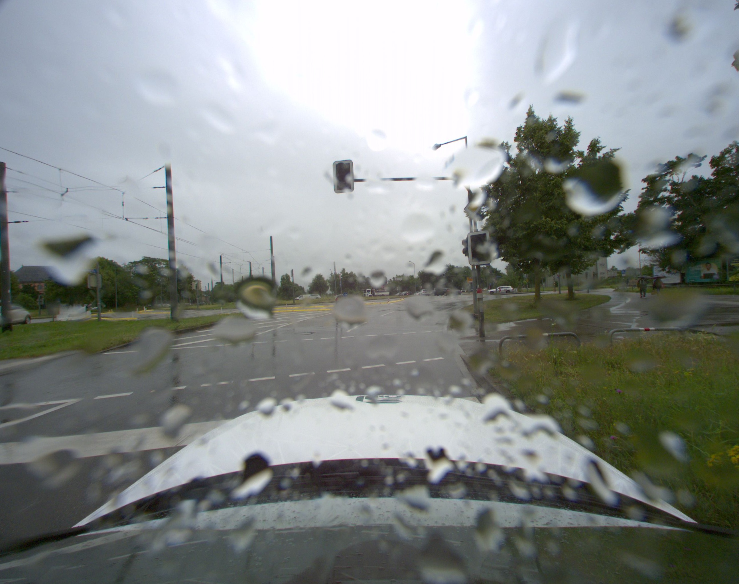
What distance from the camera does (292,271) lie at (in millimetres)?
32233

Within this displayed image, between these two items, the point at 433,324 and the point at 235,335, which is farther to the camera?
the point at 433,324

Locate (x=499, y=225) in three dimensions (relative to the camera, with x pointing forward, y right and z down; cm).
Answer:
(1514, 684, -348)

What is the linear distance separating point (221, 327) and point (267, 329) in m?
2.88

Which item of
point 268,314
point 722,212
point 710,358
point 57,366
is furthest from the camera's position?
point 722,212

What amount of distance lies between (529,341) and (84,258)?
3067 inches

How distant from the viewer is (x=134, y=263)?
71165mm

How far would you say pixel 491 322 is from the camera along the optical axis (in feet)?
37.1

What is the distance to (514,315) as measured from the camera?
1325cm

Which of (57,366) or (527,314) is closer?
(57,366)

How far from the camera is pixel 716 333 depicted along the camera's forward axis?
5.11m

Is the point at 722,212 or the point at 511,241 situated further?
the point at 722,212

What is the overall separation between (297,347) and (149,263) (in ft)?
280

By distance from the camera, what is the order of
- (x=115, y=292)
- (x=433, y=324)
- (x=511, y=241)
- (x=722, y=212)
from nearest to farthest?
(x=433, y=324), (x=511, y=241), (x=722, y=212), (x=115, y=292)

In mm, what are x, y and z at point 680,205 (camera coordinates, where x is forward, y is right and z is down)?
(35337, 39133, -10678)

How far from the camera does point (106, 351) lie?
7800 millimetres

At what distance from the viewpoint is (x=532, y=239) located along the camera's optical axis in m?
15.0

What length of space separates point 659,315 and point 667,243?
117 feet

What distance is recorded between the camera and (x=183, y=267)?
73.8 m

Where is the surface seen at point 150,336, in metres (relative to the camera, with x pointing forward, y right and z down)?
(9.33, -7.54, 1.53)

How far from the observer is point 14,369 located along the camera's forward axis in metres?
5.93

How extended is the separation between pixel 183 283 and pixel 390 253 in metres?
59.6

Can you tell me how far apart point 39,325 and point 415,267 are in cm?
4001
